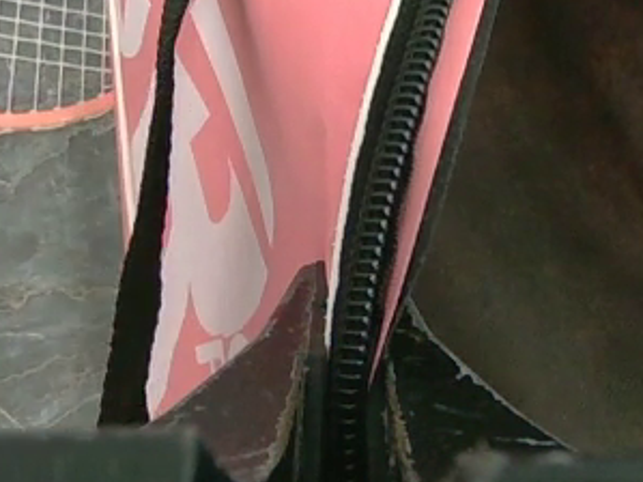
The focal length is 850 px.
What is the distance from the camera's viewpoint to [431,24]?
10.6 cm

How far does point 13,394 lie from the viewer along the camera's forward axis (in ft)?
1.083

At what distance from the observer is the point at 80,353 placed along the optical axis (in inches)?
13.51

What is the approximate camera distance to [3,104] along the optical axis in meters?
0.345

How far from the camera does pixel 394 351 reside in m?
0.106

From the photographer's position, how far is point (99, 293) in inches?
13.82

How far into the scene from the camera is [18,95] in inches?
13.73

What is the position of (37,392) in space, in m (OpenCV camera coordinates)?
(-0.109, 0.058, 0.334)

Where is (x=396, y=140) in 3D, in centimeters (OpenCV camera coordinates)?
(1.0, -1.3, 10.5)

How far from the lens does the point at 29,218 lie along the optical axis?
13.61 inches

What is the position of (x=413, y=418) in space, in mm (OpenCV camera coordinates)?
(9, 18, 86)

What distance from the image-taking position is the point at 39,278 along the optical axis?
1.125 ft
